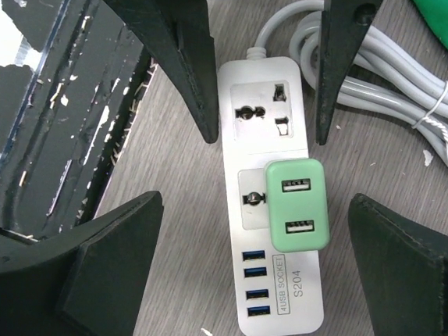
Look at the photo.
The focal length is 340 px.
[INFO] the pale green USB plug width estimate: 2.5 centimeters
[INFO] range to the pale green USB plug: 14.5 centimeters
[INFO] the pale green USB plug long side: 3.9 centimeters
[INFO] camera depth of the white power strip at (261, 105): 19.3 centimeters
